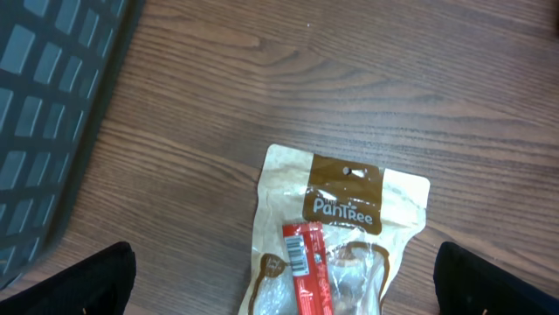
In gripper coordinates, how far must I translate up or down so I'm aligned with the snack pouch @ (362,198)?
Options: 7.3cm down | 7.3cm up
7.3cm down
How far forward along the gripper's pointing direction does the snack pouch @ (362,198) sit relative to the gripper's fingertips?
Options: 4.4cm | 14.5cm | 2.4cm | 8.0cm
14.5cm
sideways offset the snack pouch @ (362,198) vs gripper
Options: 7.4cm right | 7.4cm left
7.4cm right
